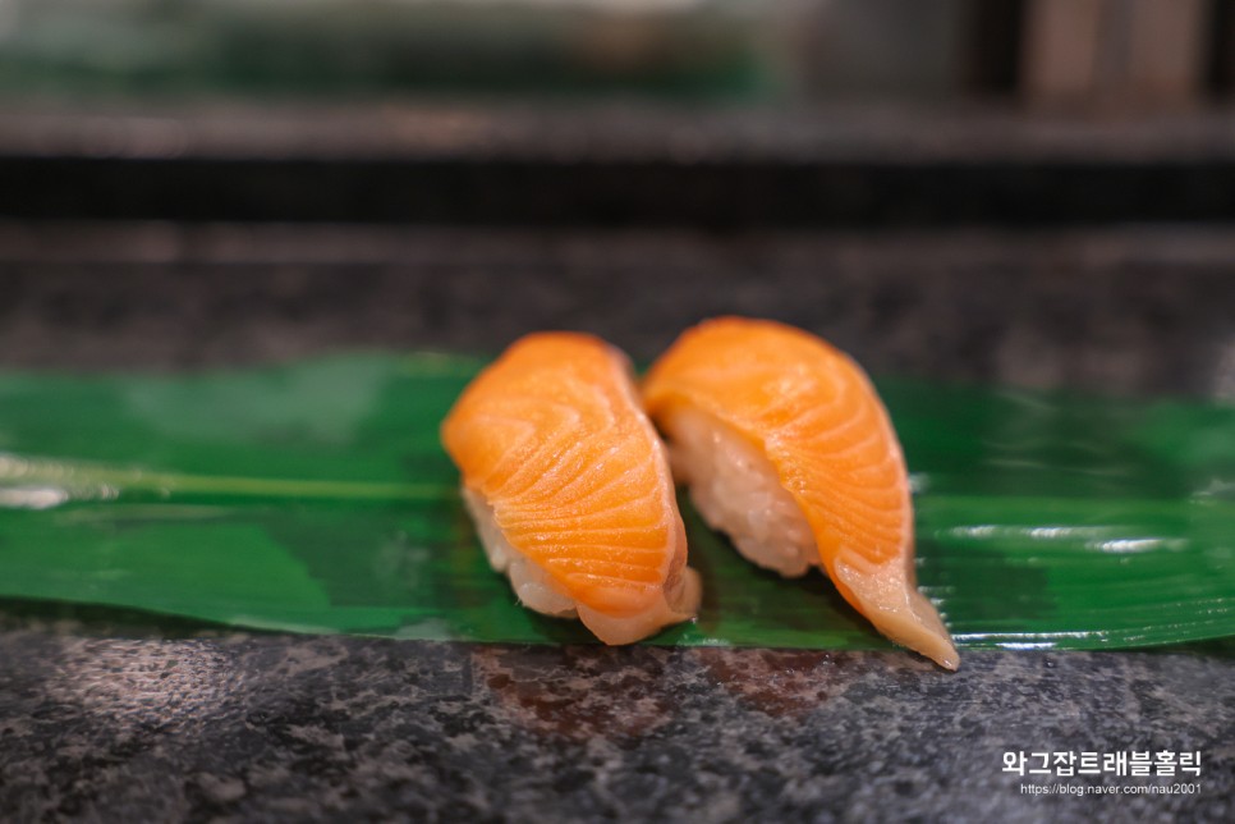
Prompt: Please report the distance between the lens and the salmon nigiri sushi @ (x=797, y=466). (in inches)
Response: 7.9 inches.

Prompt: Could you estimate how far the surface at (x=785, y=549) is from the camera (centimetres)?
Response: 20.3 centimetres.

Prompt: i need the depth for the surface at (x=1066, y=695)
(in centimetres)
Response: 18.4 centimetres.

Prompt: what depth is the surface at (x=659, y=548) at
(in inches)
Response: 7.5 inches.

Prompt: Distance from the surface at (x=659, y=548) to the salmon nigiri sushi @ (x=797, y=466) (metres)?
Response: 0.025 metres.

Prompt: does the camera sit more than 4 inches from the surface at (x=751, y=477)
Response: Yep.

